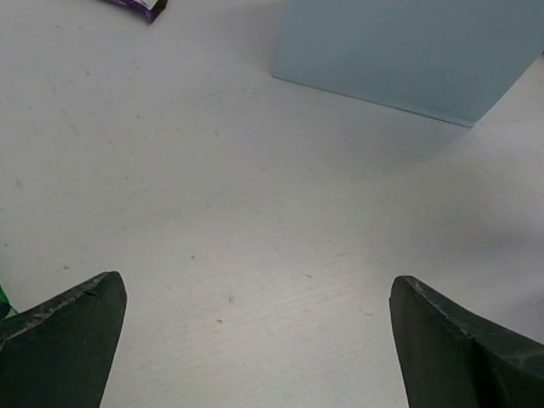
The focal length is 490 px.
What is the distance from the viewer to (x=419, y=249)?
0.424 meters

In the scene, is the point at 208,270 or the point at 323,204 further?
the point at 323,204

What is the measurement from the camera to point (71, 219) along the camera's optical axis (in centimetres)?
37.9

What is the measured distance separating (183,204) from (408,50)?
0.232m

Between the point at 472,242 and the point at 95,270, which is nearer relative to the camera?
the point at 95,270

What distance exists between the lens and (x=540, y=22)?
37.9cm

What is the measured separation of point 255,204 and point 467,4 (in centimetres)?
22.7

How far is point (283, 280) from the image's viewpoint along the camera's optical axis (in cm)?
38.9

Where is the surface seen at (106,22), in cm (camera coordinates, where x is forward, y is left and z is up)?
(47.0, 15.7, 17.2)

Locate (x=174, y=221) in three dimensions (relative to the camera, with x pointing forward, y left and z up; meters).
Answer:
(0.395, 0.079, -0.015)

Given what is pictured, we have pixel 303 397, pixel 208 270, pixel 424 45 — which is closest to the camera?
pixel 303 397

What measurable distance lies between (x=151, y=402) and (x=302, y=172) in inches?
8.91

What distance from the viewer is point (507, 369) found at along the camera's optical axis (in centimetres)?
7.5

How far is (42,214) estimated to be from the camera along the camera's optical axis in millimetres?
377

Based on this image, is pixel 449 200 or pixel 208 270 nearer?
pixel 208 270

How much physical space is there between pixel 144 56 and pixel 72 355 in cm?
39.7

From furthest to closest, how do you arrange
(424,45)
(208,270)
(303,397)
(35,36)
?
(35,36) → (424,45) → (208,270) → (303,397)

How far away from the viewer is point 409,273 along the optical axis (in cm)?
41.2

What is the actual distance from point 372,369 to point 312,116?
0.770 ft

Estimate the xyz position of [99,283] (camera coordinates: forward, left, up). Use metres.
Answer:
(0.130, 0.047, -0.022)

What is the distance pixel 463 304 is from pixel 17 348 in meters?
0.387

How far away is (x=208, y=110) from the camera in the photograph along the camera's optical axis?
1.469 ft

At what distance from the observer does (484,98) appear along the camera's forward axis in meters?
0.456
